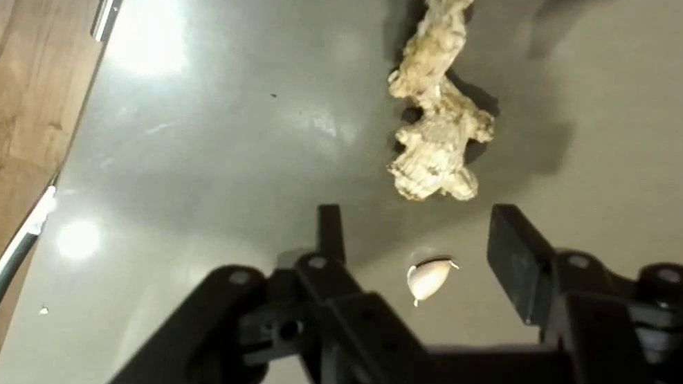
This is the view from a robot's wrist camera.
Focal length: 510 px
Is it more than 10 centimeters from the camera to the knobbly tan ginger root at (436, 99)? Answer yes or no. Yes.
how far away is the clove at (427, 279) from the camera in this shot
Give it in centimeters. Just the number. 29.6
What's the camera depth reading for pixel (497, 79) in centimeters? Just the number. 22.2
